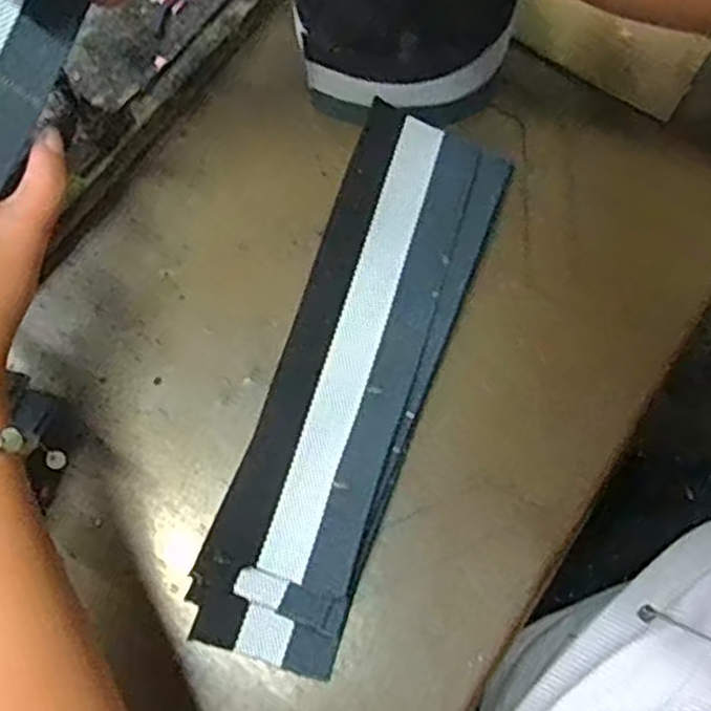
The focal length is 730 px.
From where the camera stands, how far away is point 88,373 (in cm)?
42.3

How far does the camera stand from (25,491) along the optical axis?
0.305 m

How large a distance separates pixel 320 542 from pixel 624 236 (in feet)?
0.852

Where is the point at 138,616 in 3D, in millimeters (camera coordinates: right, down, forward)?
(-115, 138, 389)

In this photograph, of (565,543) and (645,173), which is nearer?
(565,543)

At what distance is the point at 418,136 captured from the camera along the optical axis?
44.8 cm

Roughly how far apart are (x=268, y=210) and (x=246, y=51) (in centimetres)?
11.3

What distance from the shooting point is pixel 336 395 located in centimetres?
40.6

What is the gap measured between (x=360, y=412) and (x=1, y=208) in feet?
0.662

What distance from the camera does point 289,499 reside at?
39.0cm

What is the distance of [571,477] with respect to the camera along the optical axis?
1.337ft

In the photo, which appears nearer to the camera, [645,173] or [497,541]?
[497,541]

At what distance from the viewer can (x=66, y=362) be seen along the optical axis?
42.4cm

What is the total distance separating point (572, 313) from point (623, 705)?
231 millimetres

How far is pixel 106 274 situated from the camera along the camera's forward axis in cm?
44.0

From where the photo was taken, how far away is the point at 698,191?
1.480ft

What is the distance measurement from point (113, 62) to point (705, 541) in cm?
43.1

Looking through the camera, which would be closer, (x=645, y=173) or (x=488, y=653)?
(x=488, y=653)

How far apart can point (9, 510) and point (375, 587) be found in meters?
0.186

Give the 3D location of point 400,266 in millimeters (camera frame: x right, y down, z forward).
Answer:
(26, -52, 429)

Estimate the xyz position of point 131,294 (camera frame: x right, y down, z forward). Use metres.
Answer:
(-0.133, -0.037, 0.437)
